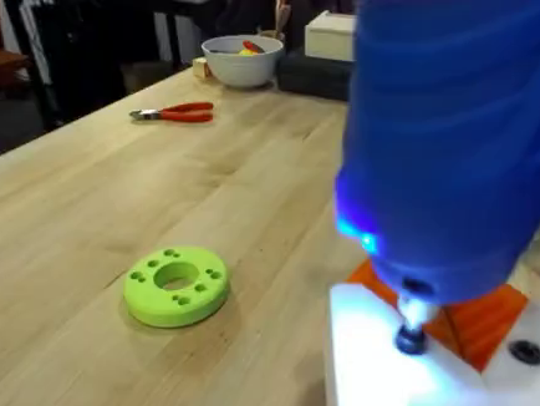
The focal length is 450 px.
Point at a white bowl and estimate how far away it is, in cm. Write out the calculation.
Position in the image: (240, 59)
Endpoints: (207, 61), (276, 61)
Size in the image = 276 − 207 = 69 px
Real size ≈ 12.7 cm
Distance = focal length × real size ÷ size in the image = 450 × 12.7 ÷ 69 = 82.8 cm
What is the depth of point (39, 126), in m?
2.869
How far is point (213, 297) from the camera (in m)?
0.377
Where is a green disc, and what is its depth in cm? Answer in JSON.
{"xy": [174, 285], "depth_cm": 40.9}
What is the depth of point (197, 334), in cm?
36.8
